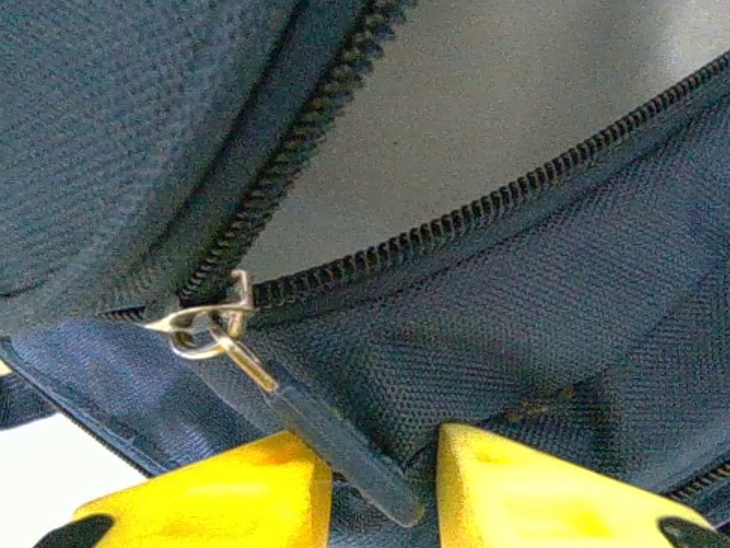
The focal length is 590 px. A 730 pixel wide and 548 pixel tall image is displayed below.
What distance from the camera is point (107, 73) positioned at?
0.205 ft

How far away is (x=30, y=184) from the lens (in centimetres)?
6.9

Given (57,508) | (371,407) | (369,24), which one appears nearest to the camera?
(369,24)

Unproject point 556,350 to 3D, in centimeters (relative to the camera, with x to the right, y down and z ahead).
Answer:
(3.4, 1.3, 10.5)

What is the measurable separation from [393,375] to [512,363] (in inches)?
0.91

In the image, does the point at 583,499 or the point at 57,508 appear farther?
the point at 57,508

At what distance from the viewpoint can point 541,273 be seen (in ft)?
0.344

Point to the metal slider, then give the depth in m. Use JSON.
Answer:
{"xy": [206, 325], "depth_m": 0.077}

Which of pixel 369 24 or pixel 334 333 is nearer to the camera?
pixel 369 24

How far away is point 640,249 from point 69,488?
21.8 cm

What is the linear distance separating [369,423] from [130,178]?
0.160 ft

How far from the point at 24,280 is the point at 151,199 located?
2.4 cm

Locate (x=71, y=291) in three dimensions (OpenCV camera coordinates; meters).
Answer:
(-0.036, 0.002, 0.072)

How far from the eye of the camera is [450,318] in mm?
98

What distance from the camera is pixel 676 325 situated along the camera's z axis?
115mm

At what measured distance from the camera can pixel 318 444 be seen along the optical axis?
7.9 centimetres

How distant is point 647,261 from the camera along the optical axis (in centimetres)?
11.2

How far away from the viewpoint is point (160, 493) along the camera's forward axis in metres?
0.071
